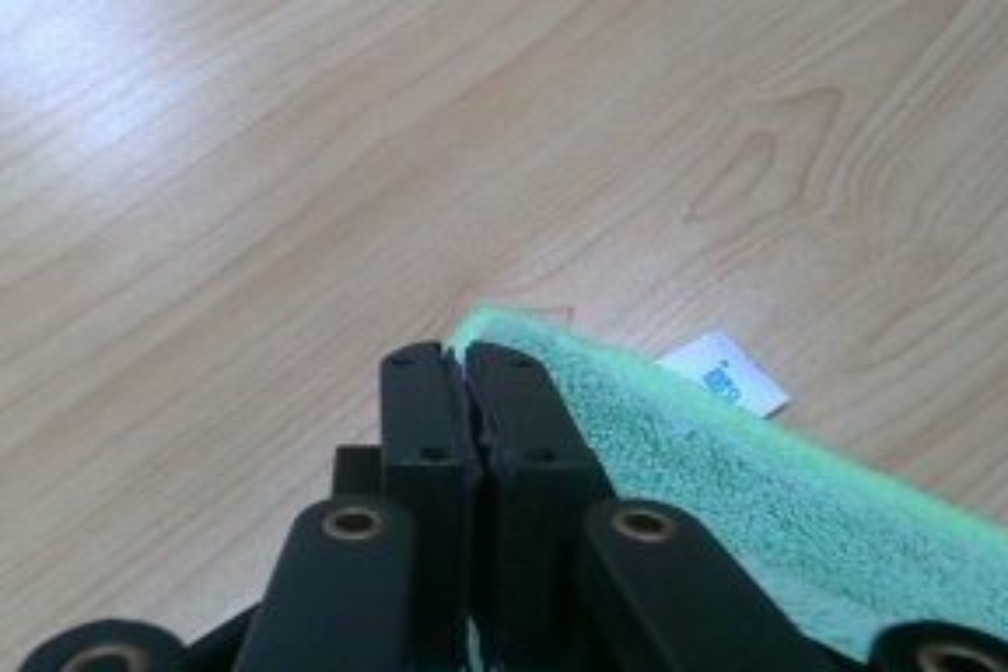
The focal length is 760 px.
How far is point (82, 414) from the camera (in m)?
0.153
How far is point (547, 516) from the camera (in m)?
0.084
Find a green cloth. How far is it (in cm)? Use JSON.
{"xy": [862, 551], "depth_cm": 12.5}
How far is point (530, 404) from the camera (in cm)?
9.9
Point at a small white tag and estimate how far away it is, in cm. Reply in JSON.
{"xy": [712, 362], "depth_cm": 15.7}
